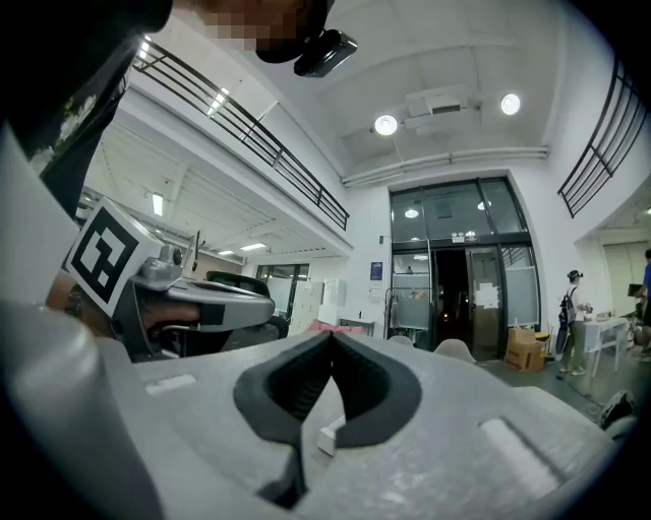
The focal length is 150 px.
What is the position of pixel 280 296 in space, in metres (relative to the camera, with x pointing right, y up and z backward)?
(-1.961, -1.634, -5.833)

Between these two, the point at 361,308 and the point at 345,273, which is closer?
the point at 361,308

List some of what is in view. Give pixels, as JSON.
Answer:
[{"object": "box", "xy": [331, 438]}]

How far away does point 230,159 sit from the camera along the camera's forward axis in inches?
66.56

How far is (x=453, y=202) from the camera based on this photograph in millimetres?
3503

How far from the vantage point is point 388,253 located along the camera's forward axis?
12.554ft

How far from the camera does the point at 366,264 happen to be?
4.050m

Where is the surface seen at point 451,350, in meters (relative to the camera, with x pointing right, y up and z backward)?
(1.323, -1.049, -1.256)

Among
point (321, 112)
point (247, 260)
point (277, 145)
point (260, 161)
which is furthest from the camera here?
point (247, 260)

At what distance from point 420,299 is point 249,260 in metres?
7.522

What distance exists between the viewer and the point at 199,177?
79.64 inches

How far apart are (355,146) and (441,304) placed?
5.312 metres

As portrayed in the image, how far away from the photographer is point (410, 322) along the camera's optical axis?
3.228m

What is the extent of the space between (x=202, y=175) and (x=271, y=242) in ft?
9.582

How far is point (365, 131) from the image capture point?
12.917 feet

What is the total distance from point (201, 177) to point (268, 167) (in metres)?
1.234

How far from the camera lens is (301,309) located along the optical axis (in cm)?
420.2

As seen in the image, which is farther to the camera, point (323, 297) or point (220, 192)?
point (323, 297)
